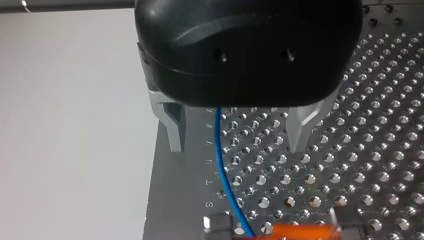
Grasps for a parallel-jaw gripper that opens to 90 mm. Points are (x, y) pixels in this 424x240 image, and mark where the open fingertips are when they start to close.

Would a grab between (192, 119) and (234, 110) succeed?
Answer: No

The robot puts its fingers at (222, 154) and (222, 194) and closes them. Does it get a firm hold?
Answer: No

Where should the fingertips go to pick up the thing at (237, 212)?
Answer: [[206, 180], [240, 174]]

